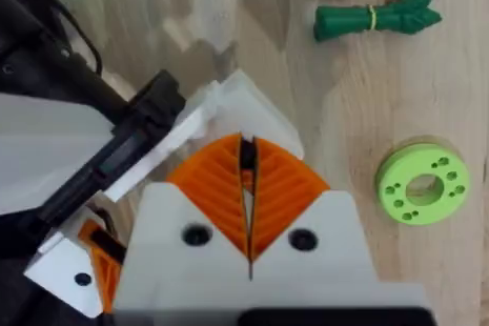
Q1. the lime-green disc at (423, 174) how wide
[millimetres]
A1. I'd say 86 millimetres.

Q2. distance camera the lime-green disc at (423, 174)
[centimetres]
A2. 37.7 centimetres, roughly.

